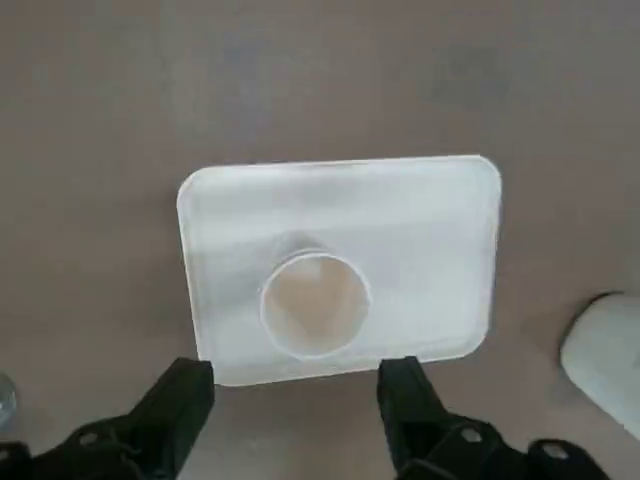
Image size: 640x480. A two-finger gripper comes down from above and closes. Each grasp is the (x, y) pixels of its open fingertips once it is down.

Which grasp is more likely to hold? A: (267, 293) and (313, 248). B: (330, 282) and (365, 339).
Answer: B

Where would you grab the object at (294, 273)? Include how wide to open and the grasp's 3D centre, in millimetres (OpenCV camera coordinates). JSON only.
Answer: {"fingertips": [[258, 284], [346, 256]], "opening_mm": 90, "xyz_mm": [-20, 25, 375]}

